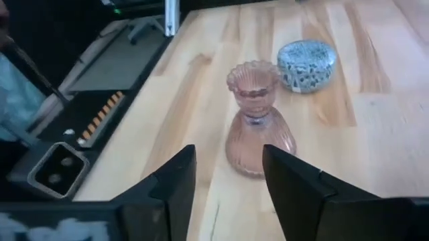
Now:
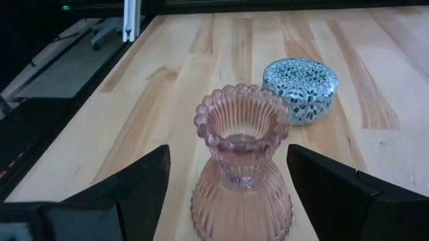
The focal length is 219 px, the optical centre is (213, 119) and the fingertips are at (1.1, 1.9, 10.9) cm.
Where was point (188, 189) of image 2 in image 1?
[223, 141]
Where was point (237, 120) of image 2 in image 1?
[252, 82]
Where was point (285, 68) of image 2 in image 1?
[294, 49]
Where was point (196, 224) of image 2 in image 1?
[230, 161]
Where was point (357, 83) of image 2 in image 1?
[361, 56]
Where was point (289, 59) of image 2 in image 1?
[300, 41]
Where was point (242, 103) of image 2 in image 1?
[255, 72]
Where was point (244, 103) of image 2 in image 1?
[256, 72]
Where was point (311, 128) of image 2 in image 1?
[316, 94]
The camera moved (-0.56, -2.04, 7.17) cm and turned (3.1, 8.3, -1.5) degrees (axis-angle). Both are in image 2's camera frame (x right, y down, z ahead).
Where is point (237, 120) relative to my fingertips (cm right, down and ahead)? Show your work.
In image 1: (252, 82)
Lens distortion: small
Corrected for the turn = (252, 82) rotated by (-3.1, -8.3, 1.5) degrees = (220, 95)
Parallax in y = 95 - 120 = -25 px
Pixels from centre = 95 - 119 = -24 px
Depth = (focal length × move down - pixels from centre × move ahead) / parallax = (219 × (-2.04) - (-24) × 7.17) / (-25) = (-446.76 - (-172.08)) / (-25) = -274.68 / (-25) = 11.0 cm
Right of the camera = (x - centre x) × depth / focal length = (237 - 213) × 11.0 / 219 = 1.2 cm
Down from the camera = (y - centre y) × depth / focal length = (120 - 119) × 11.0 / 219 = 0.1 cm
From the fingertips = (right, down, depth) - fingertips = (1.2, 0.1, 11.0) - (1.1, 1.9, 10.9) = (0.1, -1.8, 0.1) cm
Is that point where the fingertips would close? maybe
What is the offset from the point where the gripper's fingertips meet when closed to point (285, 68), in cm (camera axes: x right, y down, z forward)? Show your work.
In image 1: (294, 49)
Lens distortion: small
Corrected for the turn = (294, 49) rotated by (-3.1, -8.3, 1.5) degrees = (260, 66)
Parallax in x = 260 - 285 = -25 px
Pixels from centre = 260 - 213 = 47 px
Depth = (focal length × move right - pixels from centre × move ahead) / parallax = (219 × (-0.56) - 47 × 7.17) / (-25) = (-122.64 - 336.99) / (-25) = -459.63 / (-25) = 18.4 cm
Right of the camera = (x - centre x) × depth / focal length = (285 - 213) × 18.4 / 219 = 6.0 cm
Down from the camera = (y - centre y) × depth / focal length = (68 - 119) × 18.4 / 219 = -4.3 cm
From the fingertips = (right, down, depth) - fingertips = (6.0, -4.3, 18.4) - (1.1, 1.9, 10.9) = (4.9, -6.2, 7.5) cm
Is that point where the fingertips would close? no
